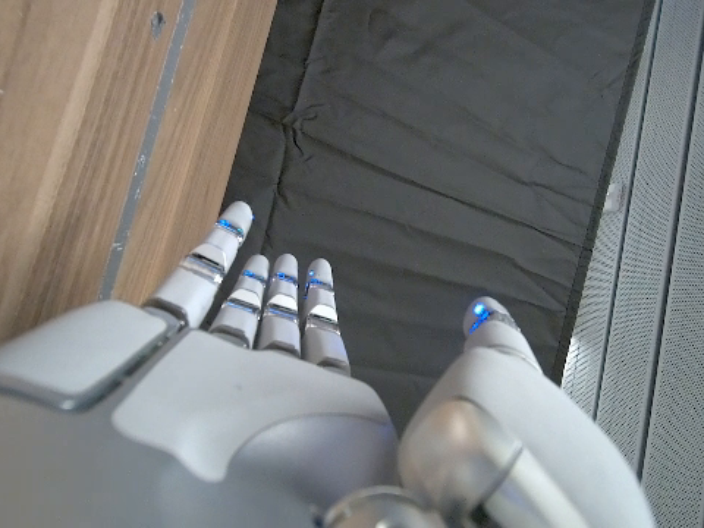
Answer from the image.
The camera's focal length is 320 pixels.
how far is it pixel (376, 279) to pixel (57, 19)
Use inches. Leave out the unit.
22.8
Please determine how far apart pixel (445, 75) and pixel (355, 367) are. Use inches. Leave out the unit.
24.2
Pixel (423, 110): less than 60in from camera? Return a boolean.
True
